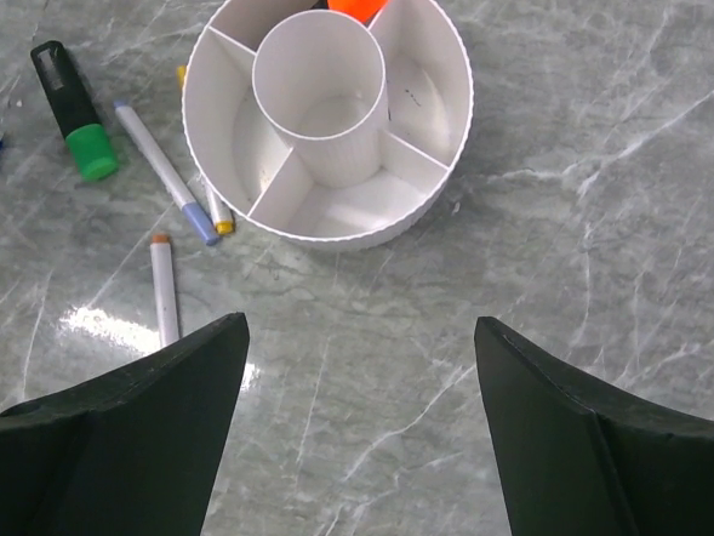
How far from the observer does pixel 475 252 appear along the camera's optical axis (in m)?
0.325

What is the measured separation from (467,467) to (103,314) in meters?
0.274

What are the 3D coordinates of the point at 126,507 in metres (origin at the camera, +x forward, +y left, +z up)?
(0.081, 0.039, -0.040)

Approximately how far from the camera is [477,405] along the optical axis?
0.319 m

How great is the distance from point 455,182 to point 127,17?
10.66 inches

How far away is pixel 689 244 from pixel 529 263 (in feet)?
0.362

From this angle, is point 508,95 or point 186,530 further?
point 508,95

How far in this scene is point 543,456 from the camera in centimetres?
8.6

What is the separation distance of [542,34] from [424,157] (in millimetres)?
180

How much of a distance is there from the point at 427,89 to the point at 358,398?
0.689 ft

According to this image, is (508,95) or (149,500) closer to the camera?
(149,500)

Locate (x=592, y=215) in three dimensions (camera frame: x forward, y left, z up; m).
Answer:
(0.321, -0.162, 0.036)

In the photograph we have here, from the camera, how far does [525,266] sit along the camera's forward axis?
32.2 centimetres

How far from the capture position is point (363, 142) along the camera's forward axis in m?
0.234

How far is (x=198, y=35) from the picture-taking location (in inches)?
13.79

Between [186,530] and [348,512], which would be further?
[348,512]

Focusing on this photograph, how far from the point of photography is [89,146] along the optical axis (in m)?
0.334

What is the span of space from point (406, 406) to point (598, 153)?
220 millimetres

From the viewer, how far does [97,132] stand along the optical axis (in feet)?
1.108

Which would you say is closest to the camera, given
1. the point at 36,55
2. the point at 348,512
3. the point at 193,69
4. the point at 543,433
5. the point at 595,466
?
the point at 595,466

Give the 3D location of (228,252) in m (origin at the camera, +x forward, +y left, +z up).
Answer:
(0.338, 0.090, 0.011)

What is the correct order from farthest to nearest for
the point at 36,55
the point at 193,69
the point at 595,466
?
the point at 36,55, the point at 193,69, the point at 595,466

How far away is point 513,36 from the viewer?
0.333 meters
